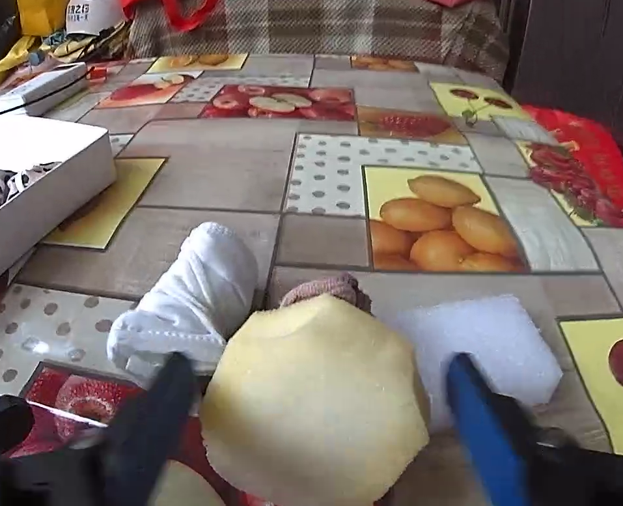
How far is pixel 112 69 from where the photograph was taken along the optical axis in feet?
1.865

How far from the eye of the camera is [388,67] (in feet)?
1.765

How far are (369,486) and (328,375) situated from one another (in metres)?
0.034

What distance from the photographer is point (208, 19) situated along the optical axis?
65.3 centimetres

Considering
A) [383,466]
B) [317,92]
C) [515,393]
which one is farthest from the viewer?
[317,92]

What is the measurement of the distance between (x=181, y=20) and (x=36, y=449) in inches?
29.23

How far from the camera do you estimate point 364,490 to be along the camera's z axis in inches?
3.65

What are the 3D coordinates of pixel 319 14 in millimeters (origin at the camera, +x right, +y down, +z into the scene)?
(12, -431, 634)

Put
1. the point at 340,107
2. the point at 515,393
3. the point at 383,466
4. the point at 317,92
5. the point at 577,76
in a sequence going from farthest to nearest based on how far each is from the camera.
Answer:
the point at 577,76, the point at 317,92, the point at 340,107, the point at 515,393, the point at 383,466

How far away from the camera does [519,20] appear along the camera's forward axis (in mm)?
592

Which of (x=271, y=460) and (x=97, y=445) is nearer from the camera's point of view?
(x=97, y=445)

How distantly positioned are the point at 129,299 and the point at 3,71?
102.2cm

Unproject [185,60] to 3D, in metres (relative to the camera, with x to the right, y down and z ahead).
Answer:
(-0.206, -0.313, 0.579)

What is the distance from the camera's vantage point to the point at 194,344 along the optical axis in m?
0.138

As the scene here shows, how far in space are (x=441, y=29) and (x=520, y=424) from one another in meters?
0.694

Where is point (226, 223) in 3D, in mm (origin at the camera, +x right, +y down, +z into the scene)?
(-53, -18, 247)

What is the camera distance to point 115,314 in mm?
186

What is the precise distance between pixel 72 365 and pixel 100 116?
1.123 feet

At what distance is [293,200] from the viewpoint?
0.270m

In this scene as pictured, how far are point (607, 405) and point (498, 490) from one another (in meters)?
0.129

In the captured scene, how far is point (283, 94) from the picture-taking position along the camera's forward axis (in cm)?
43.5

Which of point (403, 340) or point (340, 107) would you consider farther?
point (340, 107)

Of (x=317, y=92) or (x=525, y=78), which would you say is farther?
(x=525, y=78)
